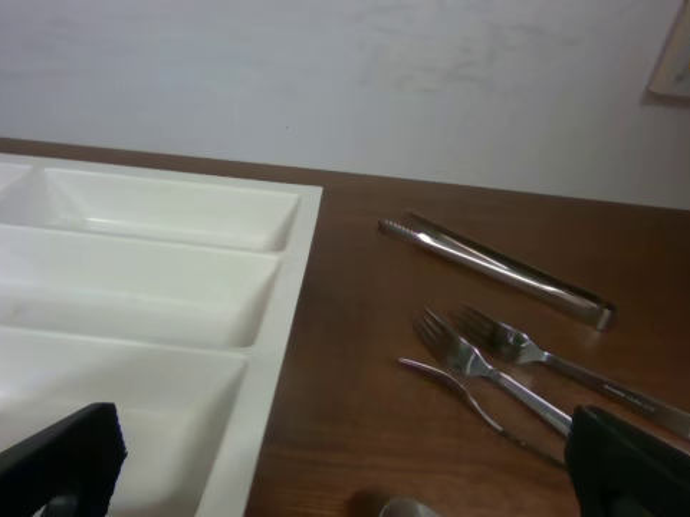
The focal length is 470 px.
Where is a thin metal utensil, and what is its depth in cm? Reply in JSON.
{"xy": [434, 372], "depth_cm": 32.3}
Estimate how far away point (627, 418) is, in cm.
30.6
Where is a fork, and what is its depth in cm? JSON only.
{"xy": [502, 339], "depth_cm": 34.7}
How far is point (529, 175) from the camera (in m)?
0.61
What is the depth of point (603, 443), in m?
0.08
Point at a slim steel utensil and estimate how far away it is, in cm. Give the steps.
Pixel: (578, 302)
Endpoints: (415, 230), (611, 318)
Size in pixels = sqrt((611 - 415)^2 + (318 - 230)^2) = 215 px
Real size: about 19.1 cm
Distance = focal length * real size / size in pixels = 470 * 19.1 / 215 = 41.8 cm
